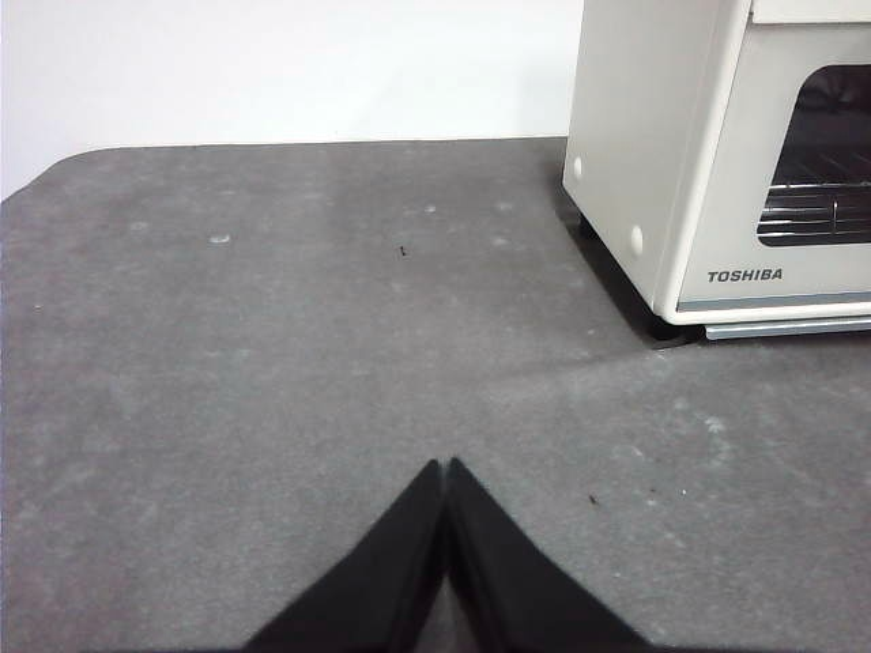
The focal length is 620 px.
Question: Determine whether the oven at (681, 151) is within 7 inches of the end-effector fingertips.
A: No
B: Yes
Answer: A

